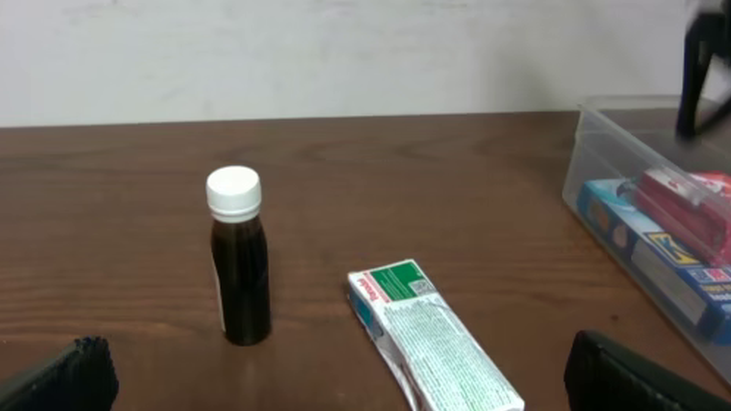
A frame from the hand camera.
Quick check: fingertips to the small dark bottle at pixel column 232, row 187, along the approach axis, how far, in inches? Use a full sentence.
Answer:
The small dark bottle at pixel column 232, row 187 lies ahead of the gripper tips, along the gripper axis, by 6.3 in.
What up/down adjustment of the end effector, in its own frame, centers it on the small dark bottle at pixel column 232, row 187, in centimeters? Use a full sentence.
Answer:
The TCP, moving up or down in the tool frame to center on the small dark bottle at pixel column 232, row 187, needs to go 4.0 cm down.
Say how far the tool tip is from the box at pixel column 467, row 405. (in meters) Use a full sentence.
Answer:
The distance from the fingertips to the box at pixel column 467, row 405 is 0.179 m.
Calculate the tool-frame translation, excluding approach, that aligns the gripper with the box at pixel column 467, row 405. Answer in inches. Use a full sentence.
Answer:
The sideways and vertical offset from the gripper's axis to the box at pixel column 467, row 405 is 2.8 in to the right and 5.2 in down.
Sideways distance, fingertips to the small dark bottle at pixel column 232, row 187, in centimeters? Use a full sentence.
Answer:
The left-right offset of the small dark bottle at pixel column 232, row 187 with respect to the end effector is 5.2 cm to the left.
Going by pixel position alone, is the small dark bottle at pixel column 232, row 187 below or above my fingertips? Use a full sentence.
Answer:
In the picture, the small dark bottle at pixel column 232, row 187 is above the fingertips.
